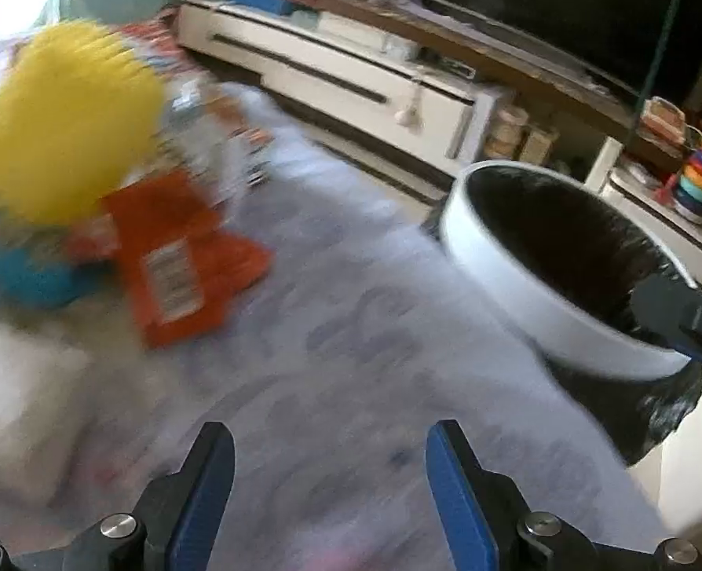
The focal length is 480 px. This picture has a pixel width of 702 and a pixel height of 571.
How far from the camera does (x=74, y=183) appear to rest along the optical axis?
0.558 feet

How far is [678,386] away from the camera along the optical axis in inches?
9.30

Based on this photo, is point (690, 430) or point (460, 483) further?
point (690, 430)

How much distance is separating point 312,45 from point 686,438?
135.7cm

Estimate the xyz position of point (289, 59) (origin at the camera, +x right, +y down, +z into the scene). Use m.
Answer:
(-0.184, -0.703, 1.386)

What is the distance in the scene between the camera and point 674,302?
13.4cm

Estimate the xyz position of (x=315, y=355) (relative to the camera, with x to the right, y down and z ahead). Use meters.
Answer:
(-0.015, 0.029, 0.203)

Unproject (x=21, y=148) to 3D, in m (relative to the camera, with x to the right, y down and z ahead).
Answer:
(-0.124, -0.054, 0.149)

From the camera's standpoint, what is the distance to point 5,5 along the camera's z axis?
4.021 ft

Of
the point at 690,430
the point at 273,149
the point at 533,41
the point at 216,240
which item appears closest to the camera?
the point at 216,240

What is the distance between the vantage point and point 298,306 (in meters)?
0.220

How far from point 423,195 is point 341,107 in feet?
1.203

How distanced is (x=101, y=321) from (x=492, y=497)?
170 millimetres

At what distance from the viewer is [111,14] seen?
1.295 m

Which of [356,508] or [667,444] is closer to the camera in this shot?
[356,508]

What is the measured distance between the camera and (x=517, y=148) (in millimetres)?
1242

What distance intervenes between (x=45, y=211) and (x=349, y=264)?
14.8 centimetres

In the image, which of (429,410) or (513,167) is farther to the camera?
(513,167)

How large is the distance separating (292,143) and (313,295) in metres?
0.155

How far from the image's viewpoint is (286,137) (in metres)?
0.342

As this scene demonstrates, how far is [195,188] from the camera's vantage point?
19.0 cm

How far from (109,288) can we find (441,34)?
4.011 feet

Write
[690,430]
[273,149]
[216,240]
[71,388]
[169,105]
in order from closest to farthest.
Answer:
1. [71,388]
2. [216,240]
3. [169,105]
4. [273,149]
5. [690,430]
